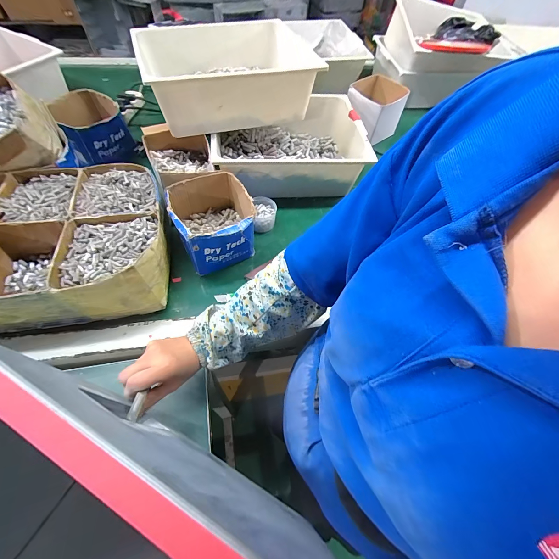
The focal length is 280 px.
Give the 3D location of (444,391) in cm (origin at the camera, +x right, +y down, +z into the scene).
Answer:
(9.4, 6.4, 15.9)

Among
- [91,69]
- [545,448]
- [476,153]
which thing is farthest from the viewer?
[91,69]

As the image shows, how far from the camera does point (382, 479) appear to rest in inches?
6.96

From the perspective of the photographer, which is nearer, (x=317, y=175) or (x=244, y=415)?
(x=317, y=175)

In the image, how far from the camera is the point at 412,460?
162mm

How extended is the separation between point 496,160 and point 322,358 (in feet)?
0.79

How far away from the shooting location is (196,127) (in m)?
0.59

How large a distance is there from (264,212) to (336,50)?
0.72 m

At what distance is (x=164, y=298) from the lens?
50.0cm

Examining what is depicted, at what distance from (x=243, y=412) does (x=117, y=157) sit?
100.3 cm

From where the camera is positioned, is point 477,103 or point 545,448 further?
point 477,103

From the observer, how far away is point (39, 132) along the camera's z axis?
0.50 metres

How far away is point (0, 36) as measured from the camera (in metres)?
0.83

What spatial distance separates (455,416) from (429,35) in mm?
1289

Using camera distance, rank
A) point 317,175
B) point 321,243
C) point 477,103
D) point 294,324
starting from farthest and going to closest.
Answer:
1. point 317,175
2. point 294,324
3. point 321,243
4. point 477,103

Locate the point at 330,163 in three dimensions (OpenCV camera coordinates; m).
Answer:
(0.110, -0.249, 0.597)

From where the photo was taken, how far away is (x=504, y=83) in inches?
6.82

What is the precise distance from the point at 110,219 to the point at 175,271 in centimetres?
14.5

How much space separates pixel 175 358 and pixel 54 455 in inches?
8.22

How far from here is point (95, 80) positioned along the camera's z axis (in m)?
0.94

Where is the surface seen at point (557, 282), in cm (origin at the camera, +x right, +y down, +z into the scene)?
(13.3, 0.2, 13.4)

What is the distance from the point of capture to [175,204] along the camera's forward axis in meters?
0.55

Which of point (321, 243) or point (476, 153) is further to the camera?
point (321, 243)
